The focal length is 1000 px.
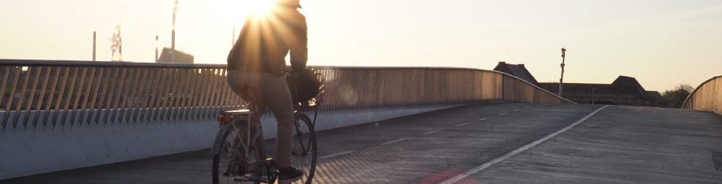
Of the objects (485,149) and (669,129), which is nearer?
(485,149)

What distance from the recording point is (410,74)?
2704cm

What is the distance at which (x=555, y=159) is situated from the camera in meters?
13.4

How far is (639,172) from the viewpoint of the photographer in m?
12.0

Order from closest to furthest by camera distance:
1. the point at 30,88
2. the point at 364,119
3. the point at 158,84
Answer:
the point at 30,88, the point at 158,84, the point at 364,119

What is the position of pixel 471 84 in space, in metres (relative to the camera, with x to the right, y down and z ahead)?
(3.64, -0.23, 32.91)

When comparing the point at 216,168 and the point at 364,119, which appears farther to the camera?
the point at 364,119

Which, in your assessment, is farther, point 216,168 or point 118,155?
point 118,155

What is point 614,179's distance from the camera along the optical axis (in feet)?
36.7

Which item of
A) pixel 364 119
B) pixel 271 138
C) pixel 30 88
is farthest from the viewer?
pixel 364 119

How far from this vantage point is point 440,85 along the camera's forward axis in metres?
29.5

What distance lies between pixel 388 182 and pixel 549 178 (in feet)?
6.14

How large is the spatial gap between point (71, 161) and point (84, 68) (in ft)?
4.36

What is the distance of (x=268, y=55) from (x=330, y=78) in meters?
12.9

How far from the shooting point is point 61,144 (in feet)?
38.8

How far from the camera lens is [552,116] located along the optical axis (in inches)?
956

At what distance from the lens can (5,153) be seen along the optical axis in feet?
35.8

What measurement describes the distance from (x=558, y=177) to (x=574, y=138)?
6.16 meters

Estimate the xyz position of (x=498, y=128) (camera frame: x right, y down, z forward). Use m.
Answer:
(2.77, 0.73, 20.02)

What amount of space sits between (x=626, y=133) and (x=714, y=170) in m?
6.13

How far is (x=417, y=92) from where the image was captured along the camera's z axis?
27.5 m

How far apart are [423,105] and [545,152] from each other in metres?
13.2

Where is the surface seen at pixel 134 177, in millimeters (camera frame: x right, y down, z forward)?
(-2518, 951, 11158)
